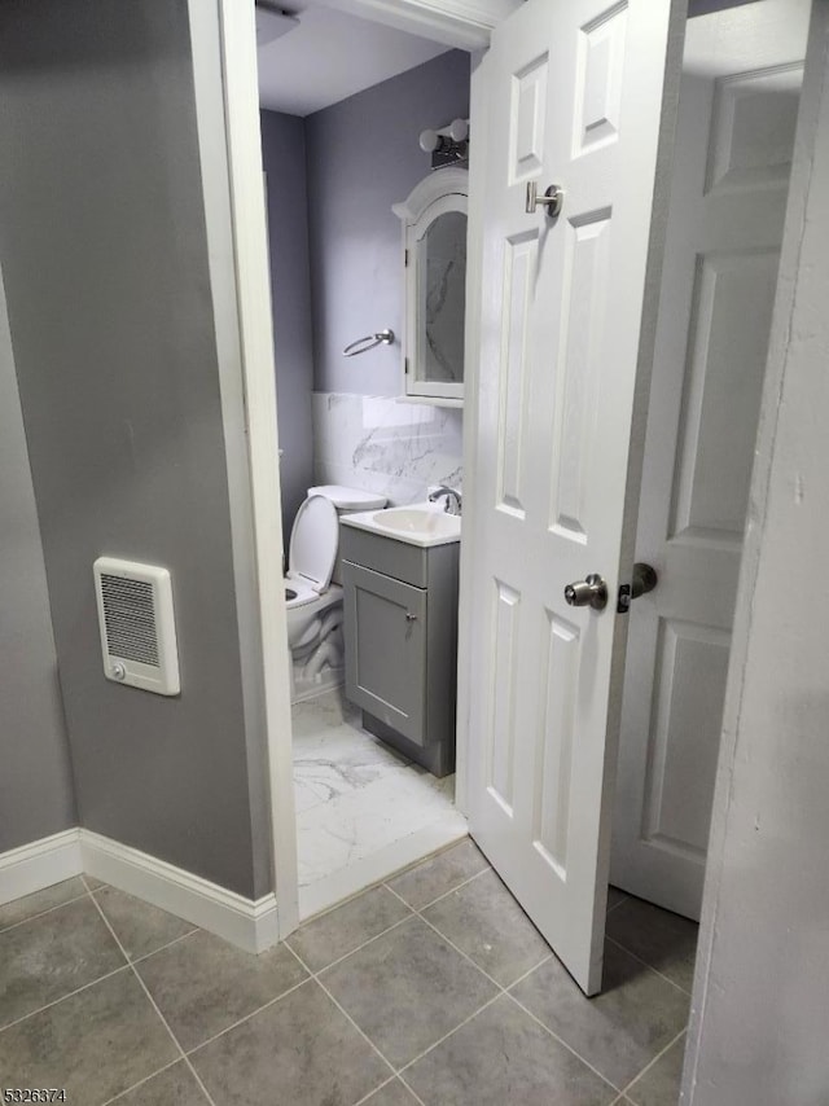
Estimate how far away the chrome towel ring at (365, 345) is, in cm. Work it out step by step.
Endpoints: (342, 352), (394, 334)
Actual size ≈ 22.3 cm
Size in the image = sqrt((394 - 342)^2 + (352 - 334)^2) = 55 px
Focal length ≈ 720 px
Depth = focal length * actual size / size in the image = 720 * 22.3 / 55 = 291.9 cm
